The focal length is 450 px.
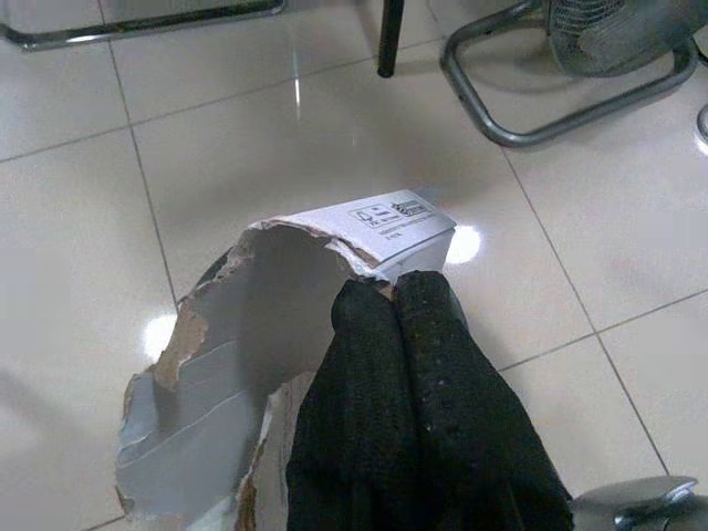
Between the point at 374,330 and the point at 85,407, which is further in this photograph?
the point at 85,407

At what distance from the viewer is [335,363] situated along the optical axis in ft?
0.230

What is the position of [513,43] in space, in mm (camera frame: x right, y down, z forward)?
(272, -386, 788)

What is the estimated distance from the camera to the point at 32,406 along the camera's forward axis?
582 millimetres

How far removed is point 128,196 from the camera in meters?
0.672

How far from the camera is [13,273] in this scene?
630 mm

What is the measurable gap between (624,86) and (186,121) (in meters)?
0.731

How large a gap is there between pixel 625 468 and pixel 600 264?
0.281m

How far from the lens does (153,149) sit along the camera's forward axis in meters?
0.695

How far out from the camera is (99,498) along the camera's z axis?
0.556m

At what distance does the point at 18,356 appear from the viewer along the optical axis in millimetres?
598

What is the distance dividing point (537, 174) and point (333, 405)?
0.725m

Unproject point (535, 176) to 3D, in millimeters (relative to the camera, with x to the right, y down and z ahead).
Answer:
(279, -137, 710)

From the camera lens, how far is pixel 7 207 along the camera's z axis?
0.657 metres

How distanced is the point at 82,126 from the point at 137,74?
0.122 metres

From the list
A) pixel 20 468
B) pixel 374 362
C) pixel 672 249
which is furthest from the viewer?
pixel 672 249

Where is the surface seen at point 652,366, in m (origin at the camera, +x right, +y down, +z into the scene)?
(0.414, 0.146, 0.634)

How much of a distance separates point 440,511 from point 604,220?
0.745 metres

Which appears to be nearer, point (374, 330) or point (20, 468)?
point (374, 330)

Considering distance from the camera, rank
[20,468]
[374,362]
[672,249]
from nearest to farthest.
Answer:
[374,362], [20,468], [672,249]

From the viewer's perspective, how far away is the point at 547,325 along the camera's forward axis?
0.643 metres

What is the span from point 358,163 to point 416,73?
195mm
